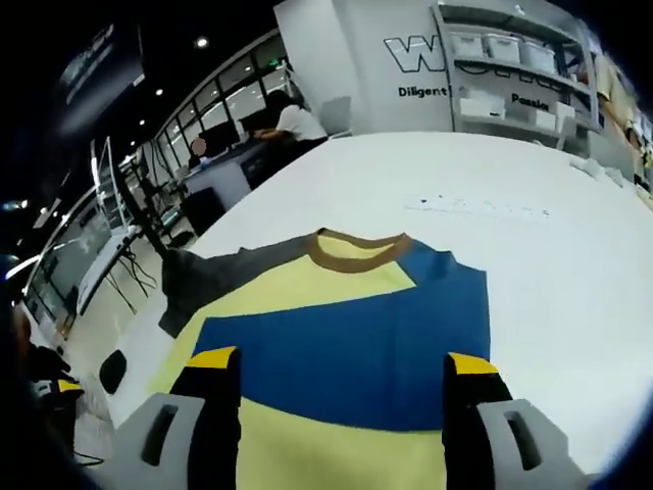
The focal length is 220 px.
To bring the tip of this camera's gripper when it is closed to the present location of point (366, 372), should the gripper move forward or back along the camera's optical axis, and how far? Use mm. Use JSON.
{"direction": "forward", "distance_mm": 26}

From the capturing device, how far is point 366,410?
129 millimetres

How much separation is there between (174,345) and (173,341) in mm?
12

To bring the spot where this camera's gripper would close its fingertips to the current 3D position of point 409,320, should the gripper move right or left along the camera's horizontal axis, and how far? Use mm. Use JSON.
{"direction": "right", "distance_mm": 52}

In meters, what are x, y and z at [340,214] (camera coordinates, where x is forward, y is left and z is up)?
(0.351, -0.003, 0.068)

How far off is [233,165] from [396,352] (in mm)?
2060

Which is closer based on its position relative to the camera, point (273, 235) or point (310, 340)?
point (310, 340)

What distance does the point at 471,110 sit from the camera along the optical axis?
121.4 cm

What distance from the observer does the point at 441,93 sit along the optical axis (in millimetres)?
1594

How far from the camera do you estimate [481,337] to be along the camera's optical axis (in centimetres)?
14.4

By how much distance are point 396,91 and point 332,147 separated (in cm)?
181.6

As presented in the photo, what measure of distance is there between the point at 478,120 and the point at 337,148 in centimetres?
140.6

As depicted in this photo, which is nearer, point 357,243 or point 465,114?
point 357,243

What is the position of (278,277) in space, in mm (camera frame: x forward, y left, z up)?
(269, 77, -27)

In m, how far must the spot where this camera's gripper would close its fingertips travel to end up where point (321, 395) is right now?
0.063

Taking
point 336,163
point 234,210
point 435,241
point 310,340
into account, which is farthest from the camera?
point 336,163

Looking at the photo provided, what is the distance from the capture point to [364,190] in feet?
1.316

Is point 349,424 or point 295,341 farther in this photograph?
point 295,341

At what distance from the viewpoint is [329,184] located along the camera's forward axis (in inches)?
18.40

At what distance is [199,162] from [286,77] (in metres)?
1.434

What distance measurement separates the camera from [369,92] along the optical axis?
6.140ft

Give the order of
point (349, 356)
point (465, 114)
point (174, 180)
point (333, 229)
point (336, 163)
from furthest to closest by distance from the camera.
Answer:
point (174, 180), point (465, 114), point (336, 163), point (333, 229), point (349, 356)

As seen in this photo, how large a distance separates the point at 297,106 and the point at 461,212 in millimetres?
1905

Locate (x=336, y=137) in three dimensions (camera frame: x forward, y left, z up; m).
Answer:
(1.604, 0.018, 0.988)

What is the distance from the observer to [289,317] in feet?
0.704

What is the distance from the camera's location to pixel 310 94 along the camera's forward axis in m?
1.818

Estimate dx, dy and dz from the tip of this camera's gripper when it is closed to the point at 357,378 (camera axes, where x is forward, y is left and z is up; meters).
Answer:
(0.023, -0.004, -0.041)
